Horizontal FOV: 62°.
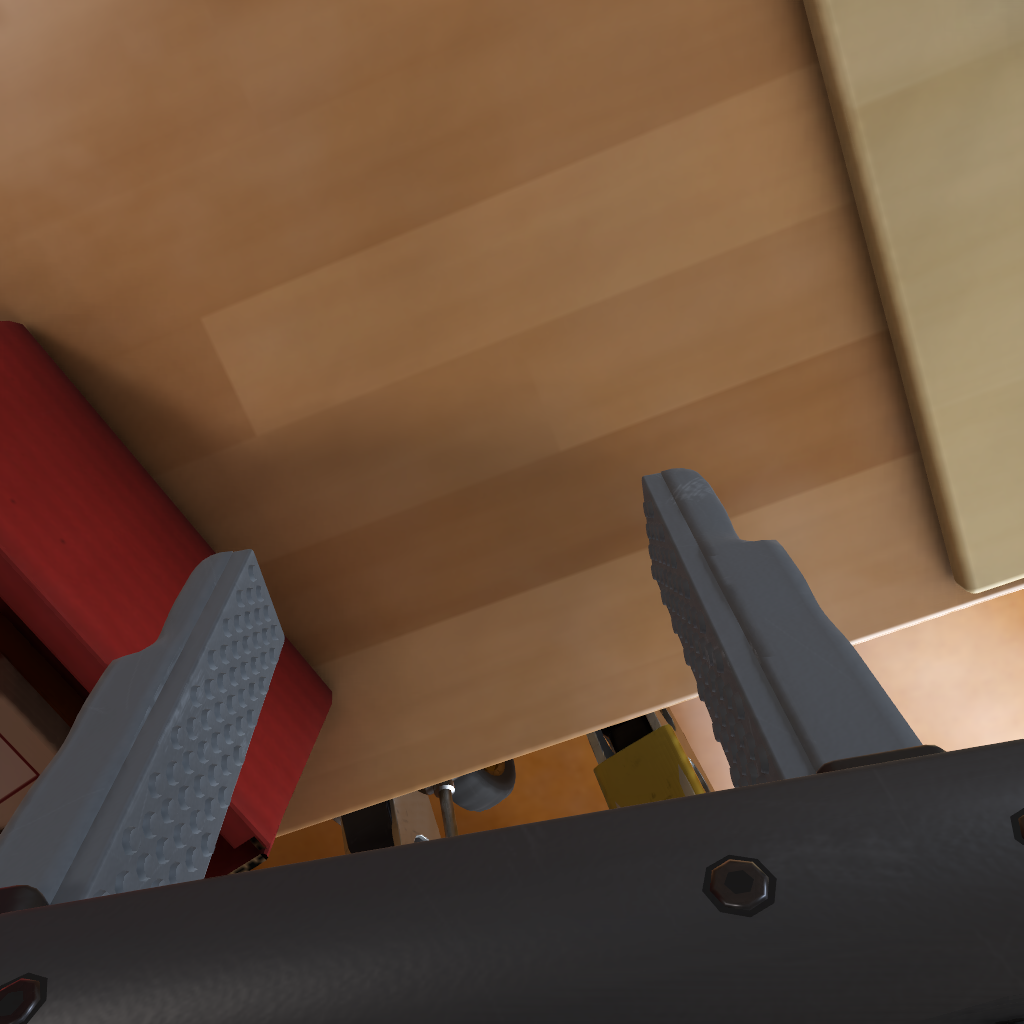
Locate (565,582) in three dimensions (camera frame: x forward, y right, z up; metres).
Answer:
(0.282, 0.018, -0.024)

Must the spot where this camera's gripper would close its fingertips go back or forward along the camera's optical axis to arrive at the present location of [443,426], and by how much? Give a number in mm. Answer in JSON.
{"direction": "forward", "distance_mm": 116}

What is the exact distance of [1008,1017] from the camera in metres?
0.047

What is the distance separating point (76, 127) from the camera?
0.245 meters

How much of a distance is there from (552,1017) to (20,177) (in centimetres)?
27.9

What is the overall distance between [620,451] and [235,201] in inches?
5.46

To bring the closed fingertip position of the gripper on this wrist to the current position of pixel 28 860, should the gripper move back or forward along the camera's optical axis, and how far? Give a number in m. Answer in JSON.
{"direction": "back", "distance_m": 0.064}

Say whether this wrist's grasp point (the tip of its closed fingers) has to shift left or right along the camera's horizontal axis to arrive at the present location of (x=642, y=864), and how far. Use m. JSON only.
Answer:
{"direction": "right", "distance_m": 0.019}

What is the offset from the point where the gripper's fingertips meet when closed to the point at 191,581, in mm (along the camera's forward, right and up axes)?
(-12, -43, -3)

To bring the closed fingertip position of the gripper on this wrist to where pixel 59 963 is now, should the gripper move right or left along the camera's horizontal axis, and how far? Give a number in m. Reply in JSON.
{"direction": "left", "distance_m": 0.023}

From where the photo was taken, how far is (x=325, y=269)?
25.5 cm

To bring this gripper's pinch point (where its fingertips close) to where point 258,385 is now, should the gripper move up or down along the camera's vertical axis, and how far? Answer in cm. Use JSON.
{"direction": "up", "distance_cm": 4.8}

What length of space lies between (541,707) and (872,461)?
0.137 meters

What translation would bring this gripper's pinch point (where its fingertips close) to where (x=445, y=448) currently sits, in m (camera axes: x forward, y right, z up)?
(0.118, -0.011, 0.029)

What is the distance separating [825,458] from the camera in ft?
0.884

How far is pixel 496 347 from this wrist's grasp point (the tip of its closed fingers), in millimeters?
124

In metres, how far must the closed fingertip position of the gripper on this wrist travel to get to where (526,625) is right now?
0.139

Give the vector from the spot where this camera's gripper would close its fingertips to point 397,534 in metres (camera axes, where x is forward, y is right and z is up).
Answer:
(0.126, -0.028, 0.001)

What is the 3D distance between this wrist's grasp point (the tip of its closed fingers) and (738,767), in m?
0.066

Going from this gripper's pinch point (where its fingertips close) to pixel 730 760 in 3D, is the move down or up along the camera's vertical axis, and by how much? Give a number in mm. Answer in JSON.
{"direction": "down", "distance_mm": 23}
